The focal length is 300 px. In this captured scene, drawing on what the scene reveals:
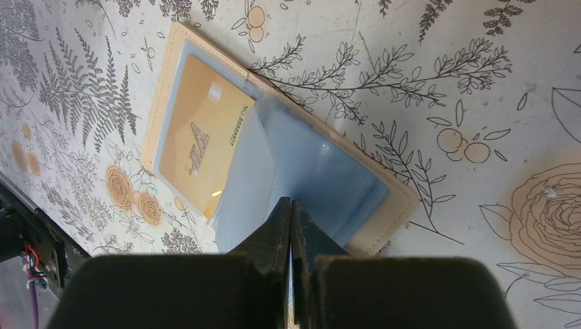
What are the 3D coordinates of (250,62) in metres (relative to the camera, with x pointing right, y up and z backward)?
(-0.022, 0.054, -0.152)

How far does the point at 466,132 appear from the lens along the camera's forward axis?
110 millimetres

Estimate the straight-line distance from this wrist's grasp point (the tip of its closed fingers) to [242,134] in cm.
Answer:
4.8

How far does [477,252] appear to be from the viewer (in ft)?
0.388

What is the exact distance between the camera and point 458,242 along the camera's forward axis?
0.121 meters

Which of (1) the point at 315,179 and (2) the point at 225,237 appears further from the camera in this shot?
(2) the point at 225,237

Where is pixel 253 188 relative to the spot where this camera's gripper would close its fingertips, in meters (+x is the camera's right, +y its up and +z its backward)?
(-0.021, 0.007, -0.014)

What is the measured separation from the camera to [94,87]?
233 mm

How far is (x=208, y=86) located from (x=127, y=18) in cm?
8.3

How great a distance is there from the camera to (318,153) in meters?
0.140

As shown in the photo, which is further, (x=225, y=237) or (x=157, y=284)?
(x=225, y=237)

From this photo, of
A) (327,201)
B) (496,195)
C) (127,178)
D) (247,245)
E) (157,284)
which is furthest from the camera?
(127,178)

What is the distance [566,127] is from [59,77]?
0.342m

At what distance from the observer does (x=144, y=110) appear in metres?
0.206

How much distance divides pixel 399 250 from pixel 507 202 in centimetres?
4.7

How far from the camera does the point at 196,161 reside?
7.46 inches

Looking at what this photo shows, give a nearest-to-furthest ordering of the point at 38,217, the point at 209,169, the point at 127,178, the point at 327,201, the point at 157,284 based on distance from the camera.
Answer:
1. the point at 157,284
2. the point at 327,201
3. the point at 209,169
4. the point at 127,178
5. the point at 38,217

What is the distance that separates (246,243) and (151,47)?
0.160 meters

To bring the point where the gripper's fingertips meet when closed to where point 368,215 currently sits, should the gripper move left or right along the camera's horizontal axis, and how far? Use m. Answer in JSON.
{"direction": "right", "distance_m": 0.036}

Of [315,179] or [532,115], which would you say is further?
[315,179]

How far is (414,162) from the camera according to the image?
0.401 feet

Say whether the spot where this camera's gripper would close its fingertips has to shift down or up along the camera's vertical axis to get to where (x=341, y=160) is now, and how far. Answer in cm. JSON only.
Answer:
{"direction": "up", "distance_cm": 2.2}

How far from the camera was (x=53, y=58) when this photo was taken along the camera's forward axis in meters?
0.255

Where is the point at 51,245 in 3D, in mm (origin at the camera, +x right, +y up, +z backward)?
(-288, -93, -349)

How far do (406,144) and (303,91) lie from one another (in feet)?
0.174

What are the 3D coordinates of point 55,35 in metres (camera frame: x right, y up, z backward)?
(-0.198, 0.110, -0.244)

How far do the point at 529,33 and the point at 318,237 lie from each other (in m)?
0.094
